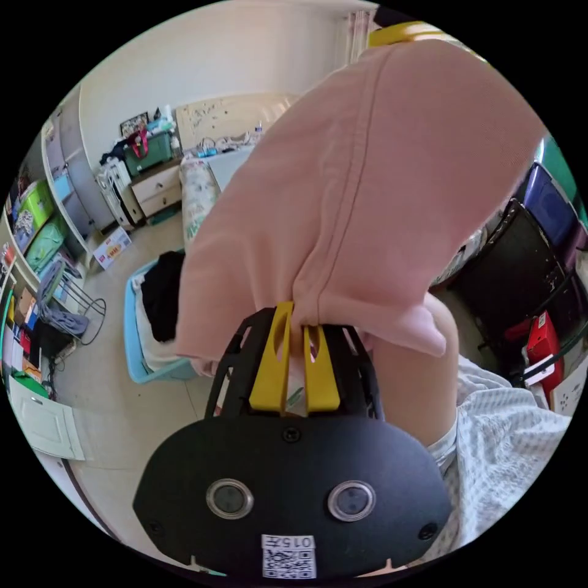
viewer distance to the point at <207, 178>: 29.7 inches
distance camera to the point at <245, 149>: 46.3 inches
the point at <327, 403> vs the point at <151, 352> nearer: The point at <327, 403>
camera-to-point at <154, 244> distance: 46.1 inches
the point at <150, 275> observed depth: 23.5 inches
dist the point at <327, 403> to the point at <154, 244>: 70.5 inches
